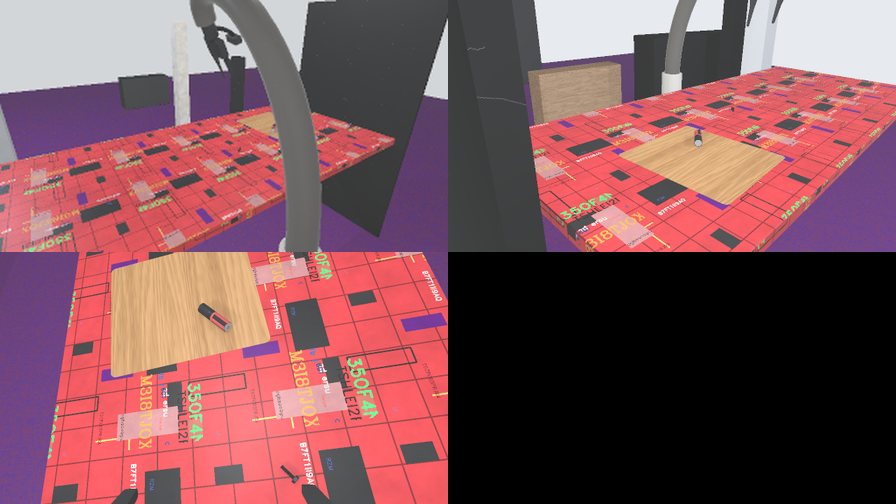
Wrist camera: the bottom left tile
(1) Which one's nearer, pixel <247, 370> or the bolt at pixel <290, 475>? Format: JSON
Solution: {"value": "bolt at pixel <290, 475>"}
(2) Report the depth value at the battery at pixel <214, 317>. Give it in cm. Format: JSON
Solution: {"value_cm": 46.5}
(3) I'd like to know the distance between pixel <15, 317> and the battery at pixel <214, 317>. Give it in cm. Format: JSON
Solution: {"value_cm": 150.8}
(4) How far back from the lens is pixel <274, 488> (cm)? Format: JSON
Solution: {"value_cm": 36.6}
